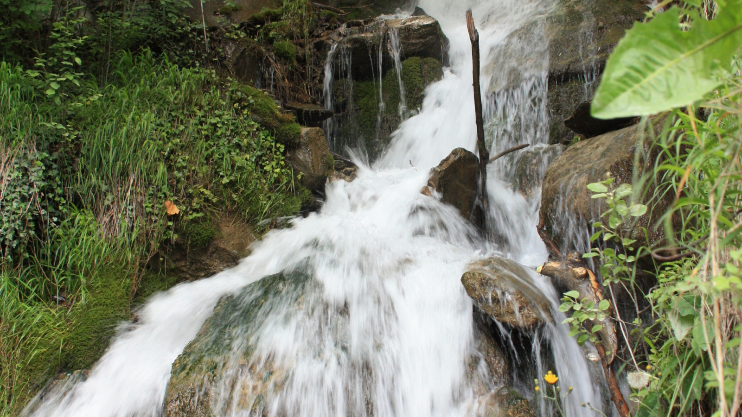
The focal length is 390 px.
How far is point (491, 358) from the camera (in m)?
2.365
